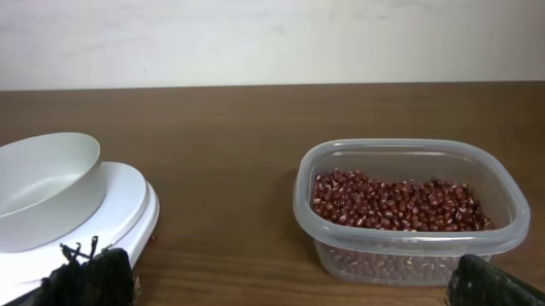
How far left or right of the fingertips is the white bowl located at (36, 178)? Measure in inches. Reply in plain English.
10.0 inches to the left to line up with the white bowl located at (36, 178).
Before grasping the white scale located at (6, 274), what lateral and vertical alignment move is needed? Measure in inches. Reply in plain English.
8.5 inches to the left and 4.7 inches down.
How far forward until the jaws are level with the white scale located at (6, 274)? Measure in inches. Reply in plain English.
4.4 inches in the pointing direction.
How far does the hand need to go straight ahead to be even with the white bowl located at (36, 178)? Measure in inches. Reply in plain English.
The white bowl located at (36, 178): 8.2 inches.
